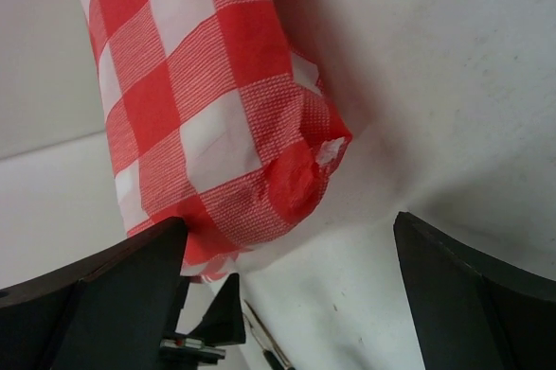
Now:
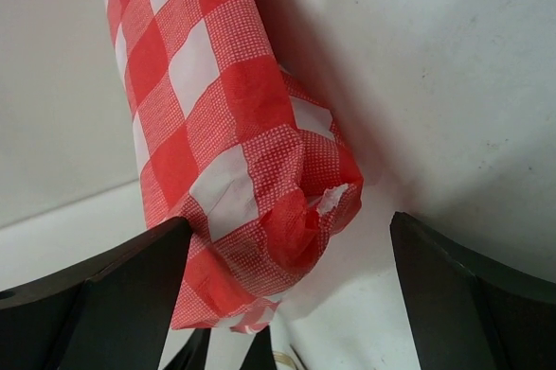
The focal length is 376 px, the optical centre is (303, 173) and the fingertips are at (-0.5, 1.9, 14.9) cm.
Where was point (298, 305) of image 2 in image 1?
[257, 257]
